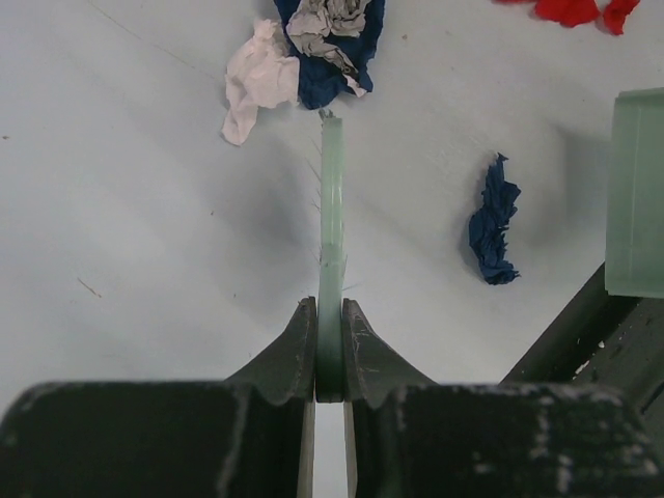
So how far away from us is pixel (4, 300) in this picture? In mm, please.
Roughly 338 millimetres.

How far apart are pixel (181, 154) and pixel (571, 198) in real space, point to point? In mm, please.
roughly 327 millimetres

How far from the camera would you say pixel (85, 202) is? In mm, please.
337 millimetres from the camera.

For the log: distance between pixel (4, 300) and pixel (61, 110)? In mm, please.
~167 millimetres

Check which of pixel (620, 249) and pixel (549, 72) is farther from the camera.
My answer is pixel (549, 72).

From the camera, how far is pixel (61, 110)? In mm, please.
Its depth is about 337 millimetres.

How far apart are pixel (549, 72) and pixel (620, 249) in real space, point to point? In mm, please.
158 millimetres or so.

